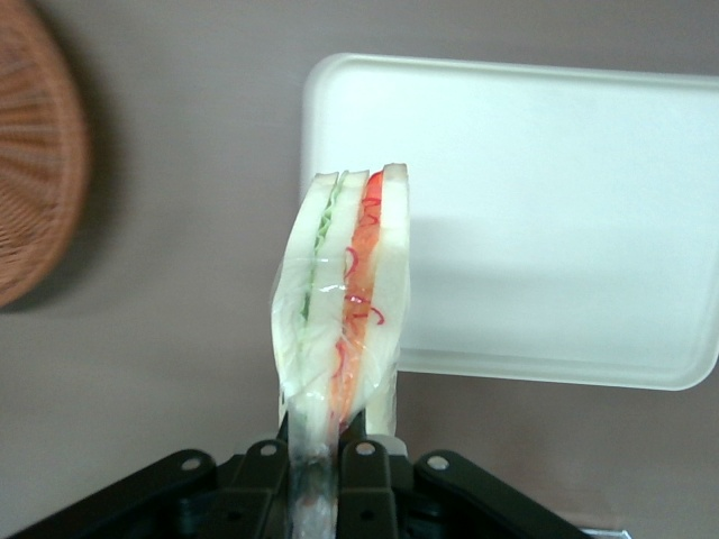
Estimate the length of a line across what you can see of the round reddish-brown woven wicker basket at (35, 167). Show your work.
Real span ≈ 18.1 cm
Edges: (45, 28), (45, 274)
Apparent span = 274 - 28 = 246 px
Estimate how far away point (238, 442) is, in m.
0.44
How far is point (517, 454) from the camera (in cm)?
43.0
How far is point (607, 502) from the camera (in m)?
0.44
